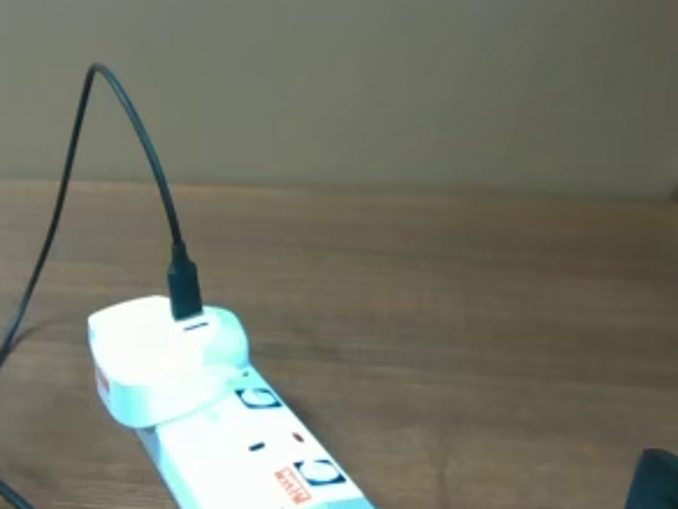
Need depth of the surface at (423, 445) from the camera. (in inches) 14.9 in
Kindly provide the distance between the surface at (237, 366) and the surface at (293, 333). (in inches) 3.9 in
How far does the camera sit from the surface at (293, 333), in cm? 45.3 cm
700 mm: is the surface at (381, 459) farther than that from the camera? No
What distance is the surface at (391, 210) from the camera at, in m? 0.608 m
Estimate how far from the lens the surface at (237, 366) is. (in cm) 35.6 cm
